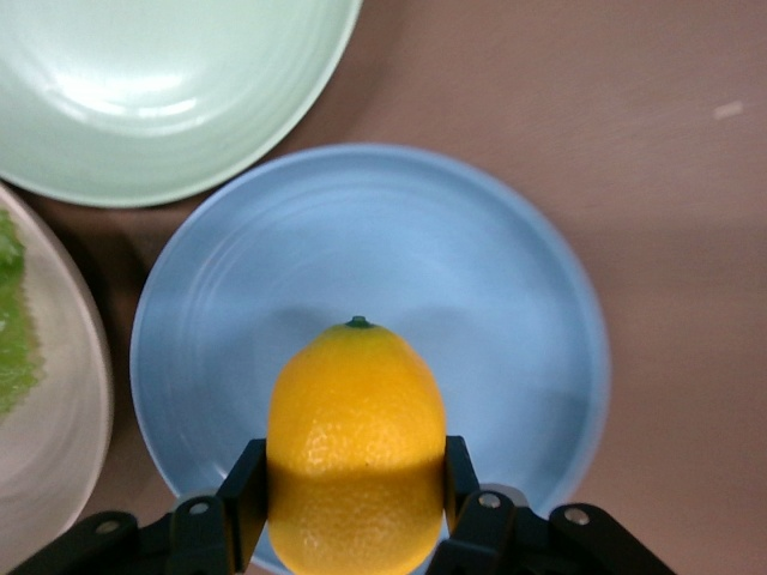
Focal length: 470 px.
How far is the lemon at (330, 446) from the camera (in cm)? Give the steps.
Real size ≈ 5.3 cm
Edge pixels: (266, 446), (445, 446)
Size in the image = 445 - 266 = 179 px
Distance = focal length × real size / size in the image = 470 × 5.3 / 179 = 13.9 cm
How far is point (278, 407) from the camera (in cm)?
13.9
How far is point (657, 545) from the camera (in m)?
0.23
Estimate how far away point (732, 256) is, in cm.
20.2
